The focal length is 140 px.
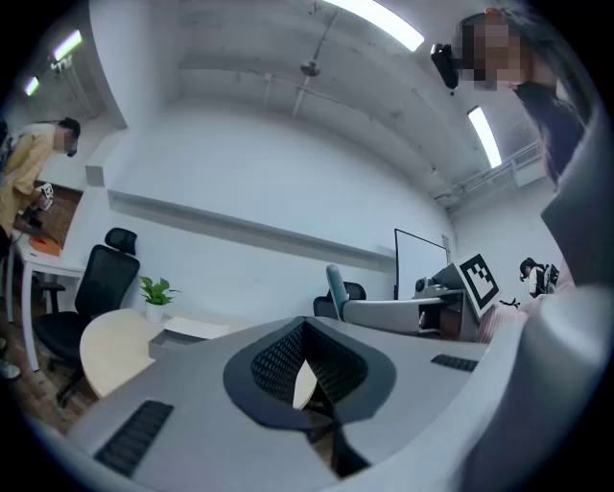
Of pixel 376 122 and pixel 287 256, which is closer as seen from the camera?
pixel 287 256

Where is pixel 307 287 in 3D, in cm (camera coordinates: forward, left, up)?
(126.6, -1.6, -39.1)

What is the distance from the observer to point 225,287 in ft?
3.417

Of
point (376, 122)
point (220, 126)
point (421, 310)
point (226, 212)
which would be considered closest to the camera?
point (421, 310)

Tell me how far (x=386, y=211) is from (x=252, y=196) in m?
1.598

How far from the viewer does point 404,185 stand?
2138 millimetres

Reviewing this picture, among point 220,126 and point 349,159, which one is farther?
point 349,159

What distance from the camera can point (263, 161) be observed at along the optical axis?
1.266m

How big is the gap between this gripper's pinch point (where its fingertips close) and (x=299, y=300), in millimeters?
1191

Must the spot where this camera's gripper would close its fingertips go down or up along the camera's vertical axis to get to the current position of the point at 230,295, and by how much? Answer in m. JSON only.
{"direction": "down", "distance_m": 0.354}

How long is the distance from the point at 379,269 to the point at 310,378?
147.5 cm

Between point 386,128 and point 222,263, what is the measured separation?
255.4cm

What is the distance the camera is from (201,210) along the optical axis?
3.245 feet

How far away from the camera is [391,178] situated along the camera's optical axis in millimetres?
2032

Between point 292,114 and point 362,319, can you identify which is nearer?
point 362,319

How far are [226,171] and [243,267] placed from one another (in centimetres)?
85.6

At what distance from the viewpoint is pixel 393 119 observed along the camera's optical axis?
1.532m

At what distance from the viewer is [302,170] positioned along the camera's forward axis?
1.401 metres

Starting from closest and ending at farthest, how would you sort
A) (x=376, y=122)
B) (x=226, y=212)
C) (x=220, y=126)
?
(x=226, y=212)
(x=220, y=126)
(x=376, y=122)

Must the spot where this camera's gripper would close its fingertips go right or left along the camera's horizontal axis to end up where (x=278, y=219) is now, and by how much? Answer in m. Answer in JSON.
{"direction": "left", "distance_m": 0.229}

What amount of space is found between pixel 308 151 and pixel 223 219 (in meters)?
1.203

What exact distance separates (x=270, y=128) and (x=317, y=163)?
722 mm

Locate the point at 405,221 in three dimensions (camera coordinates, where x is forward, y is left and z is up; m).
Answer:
(1.853, -1.449, 0.330)

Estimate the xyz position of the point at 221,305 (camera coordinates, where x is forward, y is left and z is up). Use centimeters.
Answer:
(99.6, 66.3, -47.9)

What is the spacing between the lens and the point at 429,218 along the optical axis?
87.84 inches

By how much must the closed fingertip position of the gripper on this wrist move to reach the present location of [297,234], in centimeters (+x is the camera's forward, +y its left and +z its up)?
(112.7, 7.5, 13.3)

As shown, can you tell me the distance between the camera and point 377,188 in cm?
179.0
